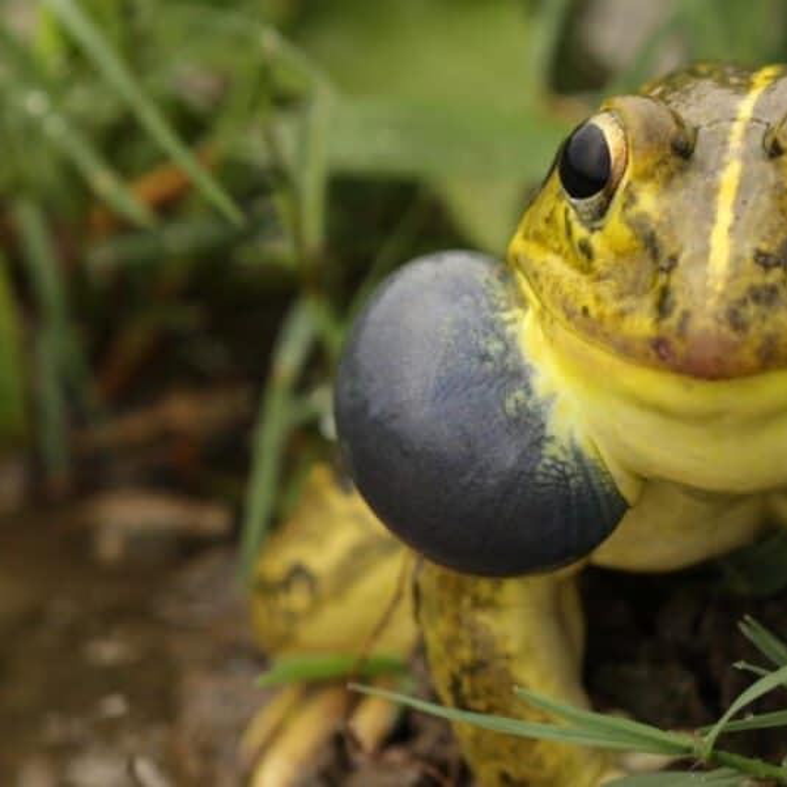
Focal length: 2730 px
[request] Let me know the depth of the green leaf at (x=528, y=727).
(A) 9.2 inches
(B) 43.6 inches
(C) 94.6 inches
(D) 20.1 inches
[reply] (A)
